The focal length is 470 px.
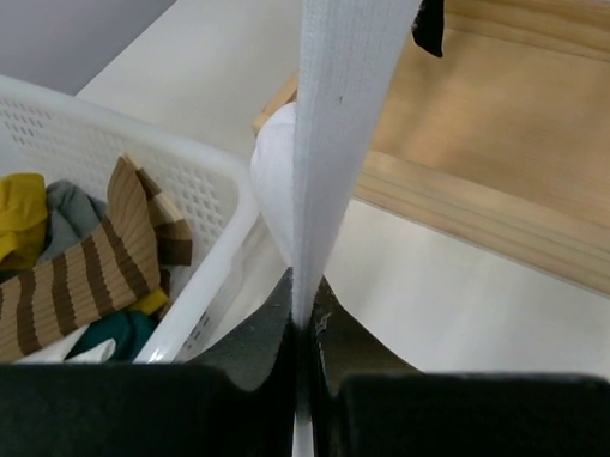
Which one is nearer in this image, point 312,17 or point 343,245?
point 312,17

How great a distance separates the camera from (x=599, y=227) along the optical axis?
0.895ft

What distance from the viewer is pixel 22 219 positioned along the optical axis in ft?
1.172

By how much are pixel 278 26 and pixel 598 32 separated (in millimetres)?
318

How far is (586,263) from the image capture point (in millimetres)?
285

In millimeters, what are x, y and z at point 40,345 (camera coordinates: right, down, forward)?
(-173, 76, 310)

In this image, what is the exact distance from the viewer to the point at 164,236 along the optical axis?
35.6 centimetres

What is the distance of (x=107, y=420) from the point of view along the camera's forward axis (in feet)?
0.107

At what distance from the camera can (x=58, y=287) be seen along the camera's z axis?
0.328 m

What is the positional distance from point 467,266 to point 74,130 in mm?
309

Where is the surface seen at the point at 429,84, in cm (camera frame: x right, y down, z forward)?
(11.5, -13.3, 42.6)

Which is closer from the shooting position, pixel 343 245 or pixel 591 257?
pixel 591 257

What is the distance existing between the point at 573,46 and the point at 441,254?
239mm

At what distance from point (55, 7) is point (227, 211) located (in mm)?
419

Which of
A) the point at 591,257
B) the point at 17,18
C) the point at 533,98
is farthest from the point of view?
the point at 17,18

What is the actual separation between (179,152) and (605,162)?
0.314m

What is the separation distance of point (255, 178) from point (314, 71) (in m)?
0.084

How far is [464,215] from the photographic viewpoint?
0.317m

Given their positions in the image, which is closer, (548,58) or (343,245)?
(343,245)

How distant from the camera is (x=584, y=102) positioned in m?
0.382

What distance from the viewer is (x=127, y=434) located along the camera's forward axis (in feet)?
0.105

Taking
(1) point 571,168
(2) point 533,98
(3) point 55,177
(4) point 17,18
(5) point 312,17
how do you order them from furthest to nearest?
1. (4) point 17,18
2. (3) point 55,177
3. (2) point 533,98
4. (1) point 571,168
5. (5) point 312,17

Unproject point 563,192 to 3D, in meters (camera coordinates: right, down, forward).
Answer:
(0.193, -0.027, 0.342)
